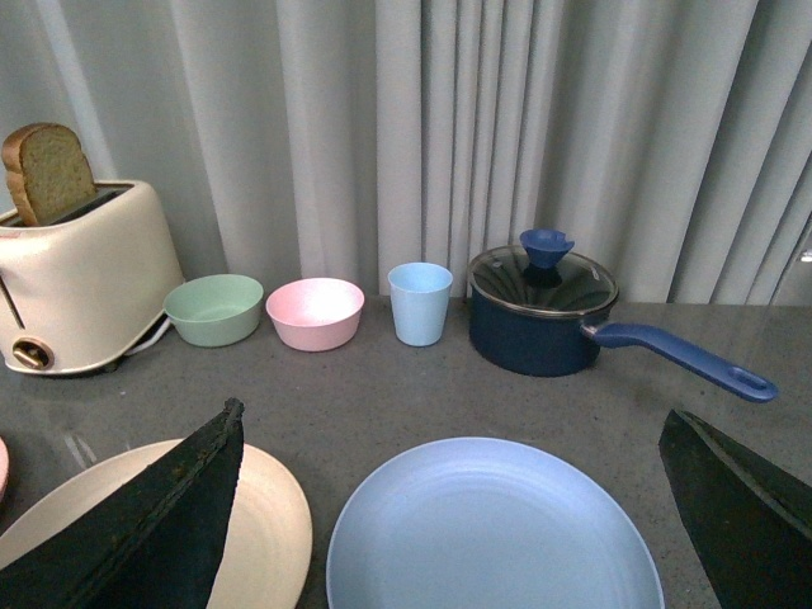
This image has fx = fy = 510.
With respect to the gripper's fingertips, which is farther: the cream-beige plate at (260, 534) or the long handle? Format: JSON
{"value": "long handle"}
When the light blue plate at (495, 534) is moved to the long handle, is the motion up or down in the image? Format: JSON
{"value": "up"}
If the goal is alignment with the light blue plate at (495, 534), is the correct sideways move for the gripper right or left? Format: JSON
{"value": "right"}
